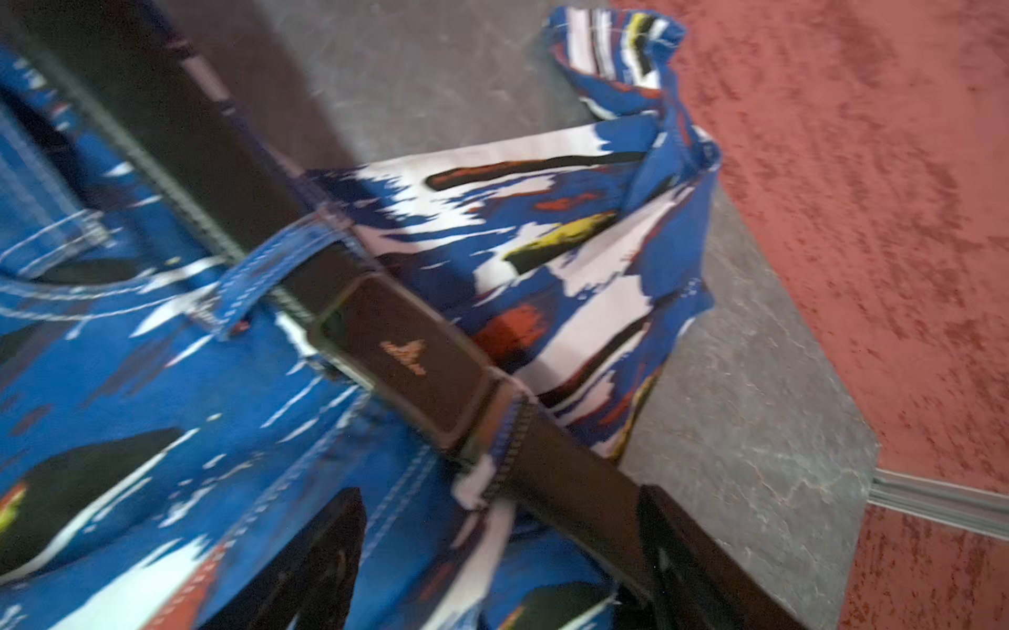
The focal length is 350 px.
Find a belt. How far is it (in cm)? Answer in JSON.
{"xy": [85, 40], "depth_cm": 12.2}
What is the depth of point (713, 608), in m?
0.063
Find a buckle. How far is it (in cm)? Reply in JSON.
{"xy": [390, 342], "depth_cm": 15.3}
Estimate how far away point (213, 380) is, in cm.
13.8
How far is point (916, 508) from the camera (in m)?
0.444
